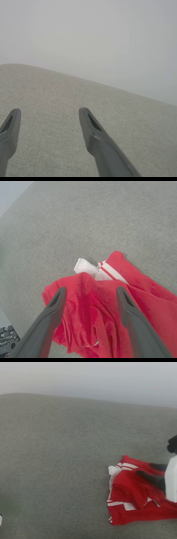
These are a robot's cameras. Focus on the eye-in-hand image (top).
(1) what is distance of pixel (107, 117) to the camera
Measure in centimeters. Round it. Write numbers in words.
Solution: Thirty-two centimetres.
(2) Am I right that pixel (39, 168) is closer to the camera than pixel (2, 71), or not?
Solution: Yes.
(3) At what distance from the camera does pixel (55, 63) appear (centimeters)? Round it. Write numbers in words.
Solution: Fifty-eight centimetres.
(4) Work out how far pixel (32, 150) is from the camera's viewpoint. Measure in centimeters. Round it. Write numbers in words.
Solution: Twenty centimetres.
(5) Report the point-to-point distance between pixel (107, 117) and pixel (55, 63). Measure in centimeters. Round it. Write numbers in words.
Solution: Thirty-five centimetres.
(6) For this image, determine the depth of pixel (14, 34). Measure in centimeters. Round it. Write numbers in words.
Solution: Fifty centimetres.
